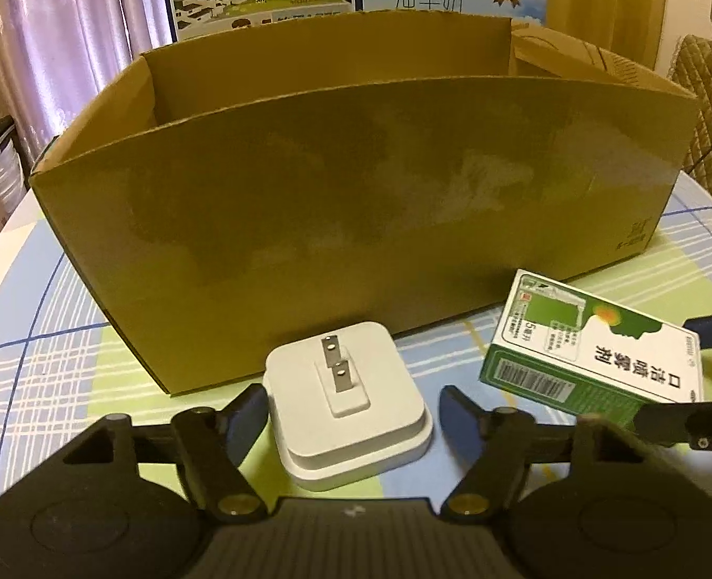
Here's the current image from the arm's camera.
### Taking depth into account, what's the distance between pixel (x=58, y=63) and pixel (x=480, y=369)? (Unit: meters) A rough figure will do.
1.56 m

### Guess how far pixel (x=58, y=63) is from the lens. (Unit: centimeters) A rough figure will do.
90 cm

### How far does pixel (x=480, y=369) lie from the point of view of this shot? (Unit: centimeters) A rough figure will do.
18 cm

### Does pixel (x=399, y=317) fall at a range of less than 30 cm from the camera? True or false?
true

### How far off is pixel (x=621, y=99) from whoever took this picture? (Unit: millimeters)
131 mm

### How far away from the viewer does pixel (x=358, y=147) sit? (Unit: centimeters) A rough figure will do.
12 cm

